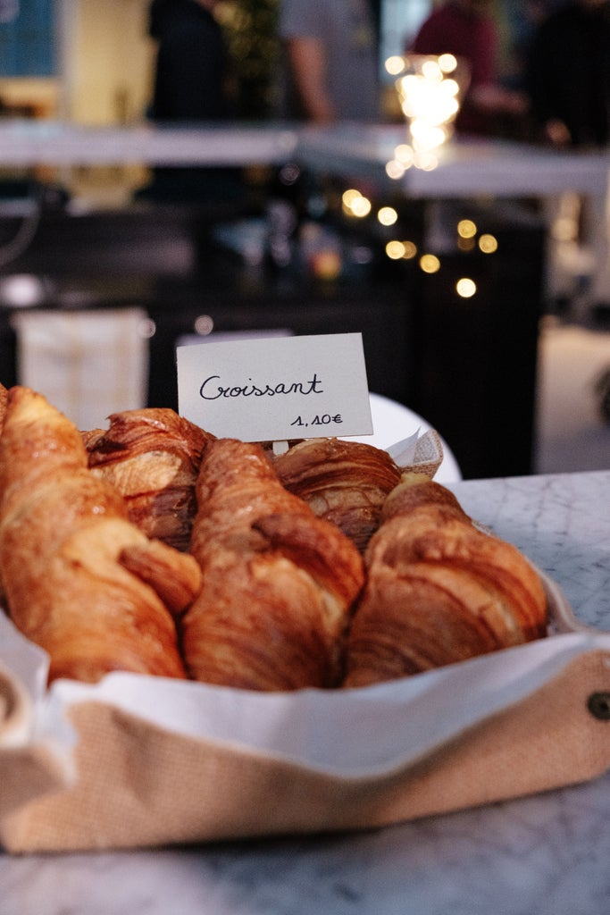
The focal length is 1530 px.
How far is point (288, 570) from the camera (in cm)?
59.4
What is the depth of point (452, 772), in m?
0.57
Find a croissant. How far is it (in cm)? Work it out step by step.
Location: (265, 579)
Edges: (236, 440), (285, 689)
Apparent span = √((285 − 236)² + (689 − 440)²) = 254 px
True span ≈ 9.9 cm
Distance = focal length × true span ÷ apparent span = 1530 × 9.9 ÷ 254 = 59.6 cm
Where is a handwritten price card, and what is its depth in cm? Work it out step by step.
Location: (276, 387)
Edges: (179, 385), (368, 389)
Apparent span = √((368 − 179)² + (389 − 385)²) = 189 px
True span ≈ 9.3 cm
Distance = focal length × true span ÷ apparent span = 1530 × 9.3 ÷ 189 = 75.3 cm
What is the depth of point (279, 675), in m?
0.57
